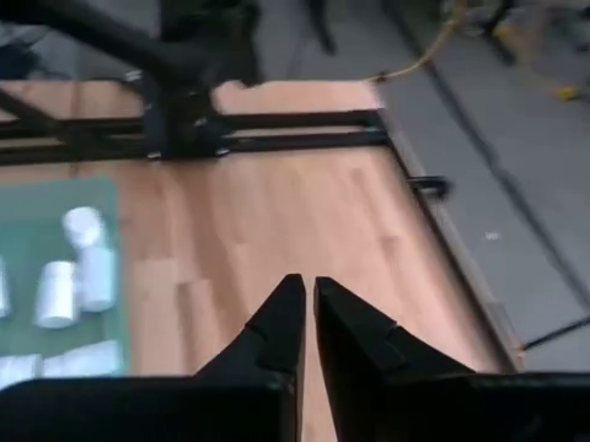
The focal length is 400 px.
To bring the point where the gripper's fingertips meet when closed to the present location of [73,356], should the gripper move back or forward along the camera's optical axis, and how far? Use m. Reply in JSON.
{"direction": "forward", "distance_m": 0.313}

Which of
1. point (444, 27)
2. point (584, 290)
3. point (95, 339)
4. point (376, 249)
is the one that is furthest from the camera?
point (444, 27)

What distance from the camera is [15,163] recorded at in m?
0.56

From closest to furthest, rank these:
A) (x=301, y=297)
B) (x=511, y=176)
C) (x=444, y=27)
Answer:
(x=301, y=297) < (x=511, y=176) < (x=444, y=27)

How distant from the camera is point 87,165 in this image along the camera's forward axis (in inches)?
23.36

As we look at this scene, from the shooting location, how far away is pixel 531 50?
9.653ft

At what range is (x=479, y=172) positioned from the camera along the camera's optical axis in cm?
209.0

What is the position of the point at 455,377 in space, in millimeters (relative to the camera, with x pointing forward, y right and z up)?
(40, 16, -16)

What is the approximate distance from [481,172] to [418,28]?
130.1cm

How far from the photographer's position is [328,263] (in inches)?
23.39

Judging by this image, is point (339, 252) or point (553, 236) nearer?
point (339, 252)

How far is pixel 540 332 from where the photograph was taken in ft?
5.36

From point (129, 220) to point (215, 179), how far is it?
147 mm

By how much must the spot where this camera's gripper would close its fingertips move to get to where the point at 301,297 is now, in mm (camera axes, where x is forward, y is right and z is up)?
(-19, -4, 2)

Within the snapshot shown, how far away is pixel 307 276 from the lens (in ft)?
1.88

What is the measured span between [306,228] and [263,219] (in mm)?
68

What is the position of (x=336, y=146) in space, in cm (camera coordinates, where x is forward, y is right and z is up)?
(73.7, 7.4, 13.6)

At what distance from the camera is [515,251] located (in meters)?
1.85

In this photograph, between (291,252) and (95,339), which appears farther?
(291,252)

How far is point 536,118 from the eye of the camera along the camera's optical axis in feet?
8.17

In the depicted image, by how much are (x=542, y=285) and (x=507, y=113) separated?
1159 millimetres

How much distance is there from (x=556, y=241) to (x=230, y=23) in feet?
6.61

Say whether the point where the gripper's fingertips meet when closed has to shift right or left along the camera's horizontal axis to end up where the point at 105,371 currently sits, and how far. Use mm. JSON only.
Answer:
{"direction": "left", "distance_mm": 210}

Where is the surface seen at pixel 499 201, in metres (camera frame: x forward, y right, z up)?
(2.005, 1.001, 0.093)

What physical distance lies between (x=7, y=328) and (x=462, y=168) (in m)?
2.06

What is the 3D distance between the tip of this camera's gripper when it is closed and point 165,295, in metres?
0.44
